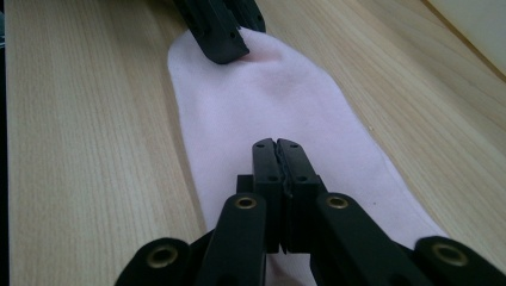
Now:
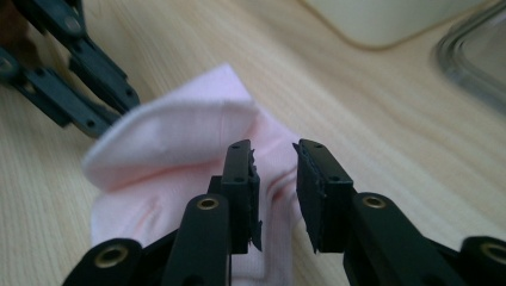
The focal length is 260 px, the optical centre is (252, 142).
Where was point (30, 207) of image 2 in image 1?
[138, 210]
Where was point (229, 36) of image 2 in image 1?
[361, 45]
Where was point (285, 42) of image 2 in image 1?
[427, 65]
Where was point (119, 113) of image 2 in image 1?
moved
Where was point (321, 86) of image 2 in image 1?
[476, 128]
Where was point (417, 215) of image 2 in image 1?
out of view
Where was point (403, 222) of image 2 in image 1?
on the gripper
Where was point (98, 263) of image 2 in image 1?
on the gripper
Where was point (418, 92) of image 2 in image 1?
out of view
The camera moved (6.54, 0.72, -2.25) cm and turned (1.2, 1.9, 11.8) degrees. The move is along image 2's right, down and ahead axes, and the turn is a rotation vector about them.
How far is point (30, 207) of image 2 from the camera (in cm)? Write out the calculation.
Match in image 1: (138, 210)
Lens distortion: small
With the camera's turn undone = (138, 210) rotated by (-1.2, -1.9, -11.8) degrees = (144, 240)
Parallax in x = 144 - 30 = 114 px
Pixels from centre = 144 - 252 = -108 px
Depth = (focal length × move right - pixels from centre × move ahead) / parallax = (260 × 6.54 - (-108) × (-2.25)) / 114 = (1700.4 - 243) / 114 = 1457.4 / 114 = 12.8 cm
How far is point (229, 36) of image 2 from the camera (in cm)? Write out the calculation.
Match in image 1: (361, 45)
Lens distortion: small
With the camera's turn undone = (361, 45) rotated by (-1.2, -1.9, -11.8) degrees = (329, 33)
Parallax in x = 329 - 229 = 100 px
Pixels from centre = 329 - 252 = 77 px
Depth = (focal length × move right - pixels from centre × move ahead) / parallax = (260 × 6.54 - 77 × (-2.25)) / 100 = (1700.4 - (-173.25)) / 100 = 1873.65 / 100 = 18.7 cm
